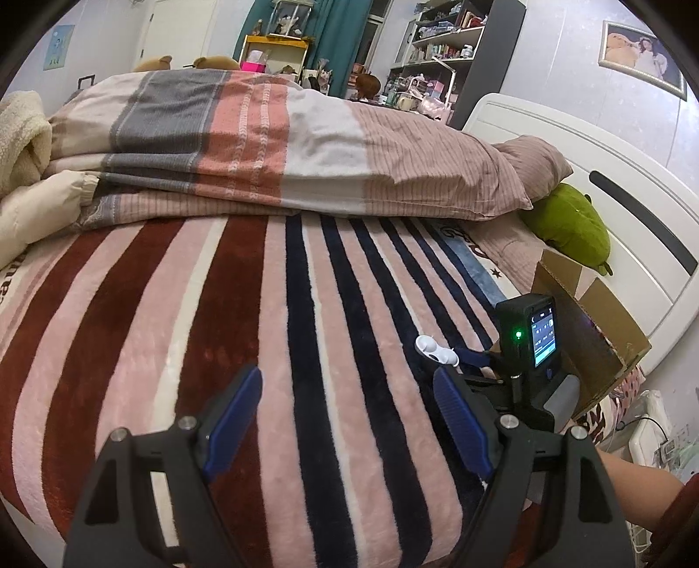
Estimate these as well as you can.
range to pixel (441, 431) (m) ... 0.241
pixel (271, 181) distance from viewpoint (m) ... 0.427
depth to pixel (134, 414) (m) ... 0.158
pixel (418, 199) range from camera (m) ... 0.531
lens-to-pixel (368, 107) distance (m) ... 0.574
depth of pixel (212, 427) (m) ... 0.072
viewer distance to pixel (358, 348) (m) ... 0.297
